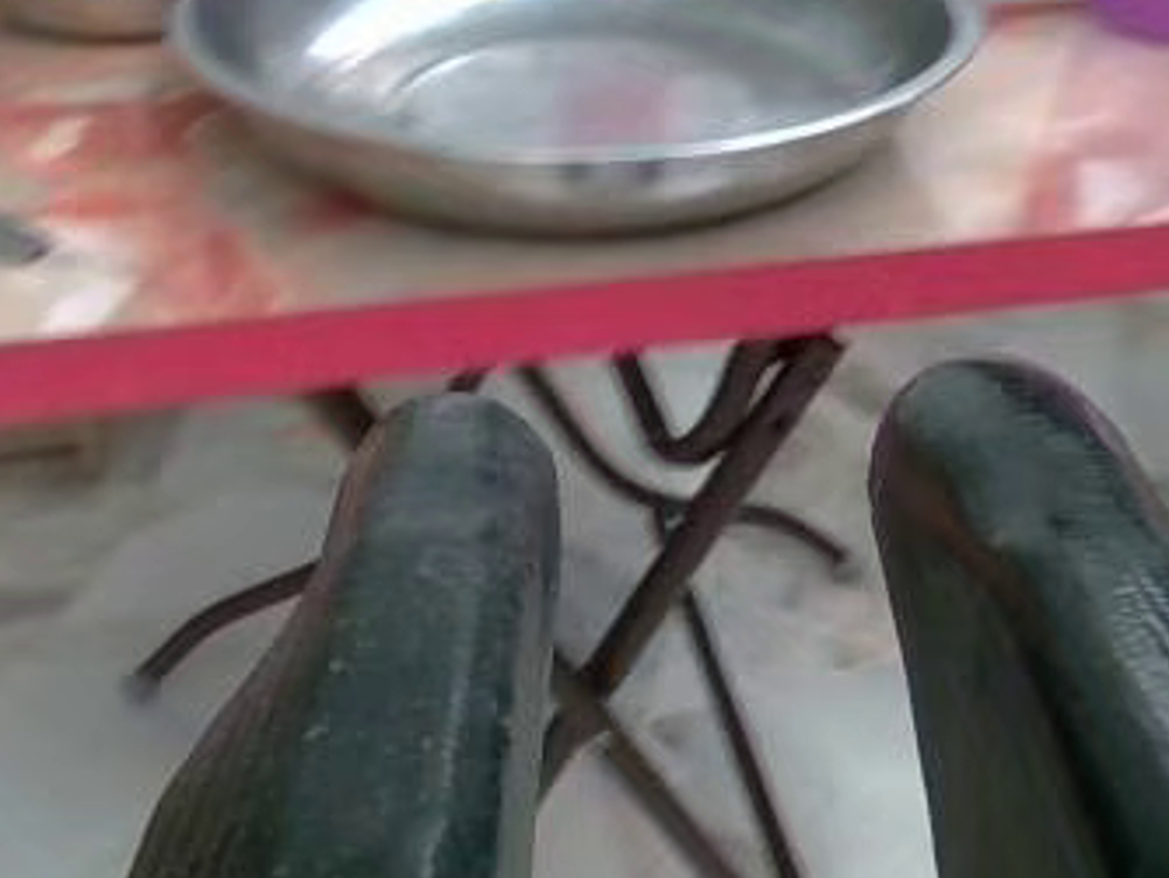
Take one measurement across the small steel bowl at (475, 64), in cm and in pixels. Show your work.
Actual size: about 17.4 cm
Edges: (190, 64), (960, 64)
Size in the image = 960 - 190 = 770 px
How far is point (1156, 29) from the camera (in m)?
0.406
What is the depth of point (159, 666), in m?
1.181
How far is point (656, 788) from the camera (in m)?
0.742
